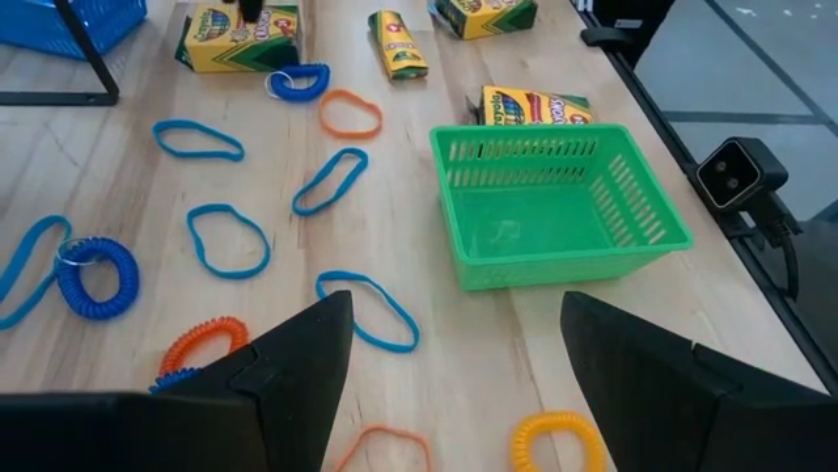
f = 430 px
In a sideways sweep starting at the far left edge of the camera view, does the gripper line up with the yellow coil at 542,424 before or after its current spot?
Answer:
After.
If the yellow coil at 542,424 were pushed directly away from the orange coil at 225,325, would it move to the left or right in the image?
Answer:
Right.
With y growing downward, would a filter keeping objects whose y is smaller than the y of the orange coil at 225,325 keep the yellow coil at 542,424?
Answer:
No.
